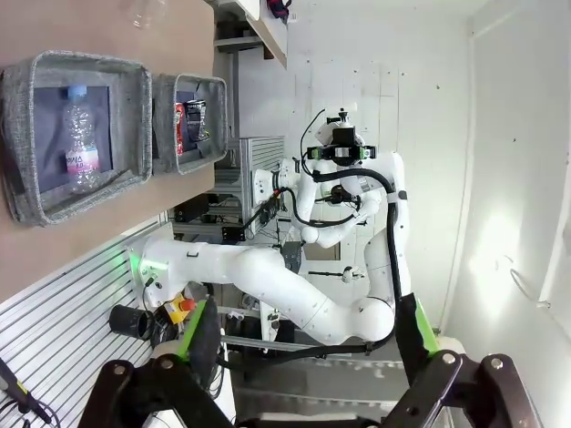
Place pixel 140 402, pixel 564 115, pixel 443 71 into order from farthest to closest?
pixel 443 71, pixel 564 115, pixel 140 402

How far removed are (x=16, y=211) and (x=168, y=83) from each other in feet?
1.303

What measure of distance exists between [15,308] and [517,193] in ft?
9.630

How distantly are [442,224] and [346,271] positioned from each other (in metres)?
1.401

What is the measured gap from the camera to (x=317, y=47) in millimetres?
3272

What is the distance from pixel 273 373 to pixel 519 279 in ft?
9.030

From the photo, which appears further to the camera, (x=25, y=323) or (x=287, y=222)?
(x=287, y=222)

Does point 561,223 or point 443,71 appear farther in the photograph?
point 443,71

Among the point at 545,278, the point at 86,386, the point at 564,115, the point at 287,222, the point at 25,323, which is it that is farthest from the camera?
the point at 287,222

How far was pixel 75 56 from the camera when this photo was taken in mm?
344

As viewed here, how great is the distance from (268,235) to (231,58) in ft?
7.406

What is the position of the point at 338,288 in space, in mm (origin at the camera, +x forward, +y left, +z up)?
(3871, -635, -892)

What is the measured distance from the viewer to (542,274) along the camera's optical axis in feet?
5.711

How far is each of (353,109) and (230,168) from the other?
1641 millimetres

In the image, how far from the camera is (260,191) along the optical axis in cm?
202.0

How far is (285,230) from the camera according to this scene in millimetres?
2753

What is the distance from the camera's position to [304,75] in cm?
338.8

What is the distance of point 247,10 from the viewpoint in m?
1.232

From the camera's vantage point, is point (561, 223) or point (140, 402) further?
point (561, 223)

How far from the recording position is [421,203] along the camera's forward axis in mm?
3539

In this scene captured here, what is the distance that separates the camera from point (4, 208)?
329 millimetres

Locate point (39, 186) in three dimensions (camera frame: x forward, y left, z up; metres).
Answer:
(0.389, 0.361, 0.042)

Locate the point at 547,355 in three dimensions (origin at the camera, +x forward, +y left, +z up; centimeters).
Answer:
(154.0, -174.5, -93.6)
